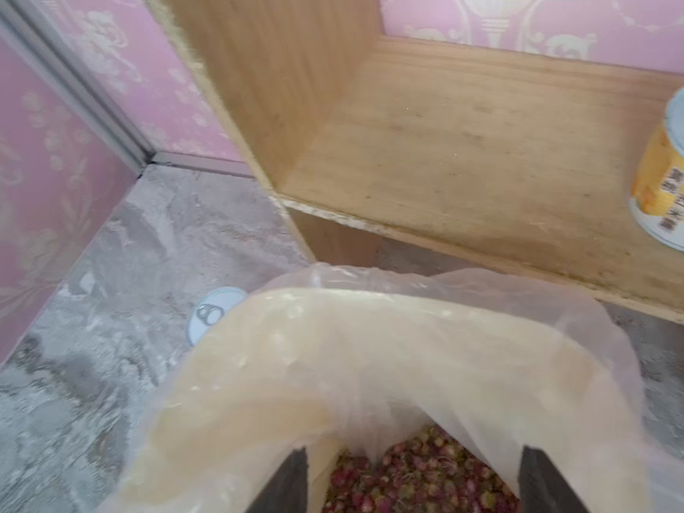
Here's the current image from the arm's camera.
**Question:** Along the viewing direction, how far away is the spot at pixel (121,496)? Reply in plain English.
**Answer:** Relative to the camera, the spot at pixel (121,496) sits at a depth of 7.3 in.

**Question:** Camera-to-spot at pixel (587,423) range? Reply in plain English.
**Answer:** Along the camera's viewing axis, the spot at pixel (587,423) is 5.8 in out.

**Question:** Please give distance of the spot at pixel (675,127) from the spot at pixel (88,408). Reply in plain English.
**Answer:** Going straight from the spot at pixel (675,127) to the spot at pixel (88,408) covers 24.5 in.

**Question:** What distance separates the spot at pixel (675,127) from the camera? Reply in plain English.
**Answer:** Relative to the camera, the spot at pixel (675,127) sits at a depth of 7.4 in.

**Question:** I'm trying to figure out if the spot at pixel (617,224) or the spot at pixel (363,192) is closer to the camera. Which? Reply in plain English.
**Answer:** In the comparison between the spot at pixel (617,224) and the spot at pixel (363,192), the closer to the camera is the spot at pixel (617,224).

